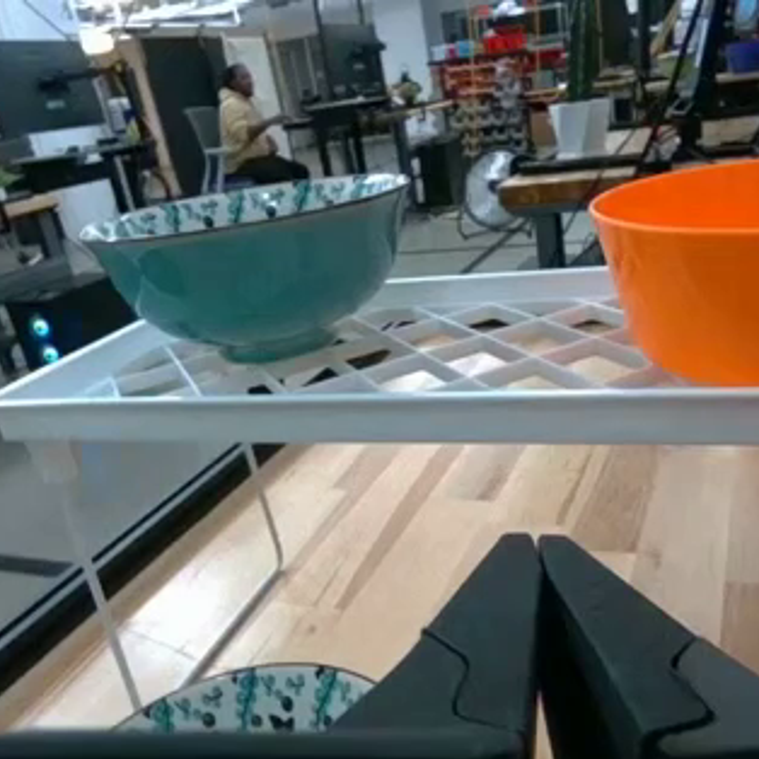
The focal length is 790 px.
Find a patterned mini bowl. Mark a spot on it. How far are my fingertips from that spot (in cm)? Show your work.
Where the fingertips would meet: pixel (547, 578), depth ≈ 11.0 cm
Patterned mini bowl: pixel (240, 267), depth ≈ 25.6 cm
Forward = object depth - fingertip depth = 25.6 - 11.0 = 14.6 cm
Right of the fingertips ≈ -8.7 cm
Down from the fingertips ≈ -7.6 cm
Total distance = sqrt(forward^2 + right^2 + down^2) = sqrt(14.6^2 + (-8.7)^2 + (-7.6)^2) = 18.6 cm
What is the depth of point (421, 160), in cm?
365.1
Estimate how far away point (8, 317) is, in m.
3.316
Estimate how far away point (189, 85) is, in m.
2.293
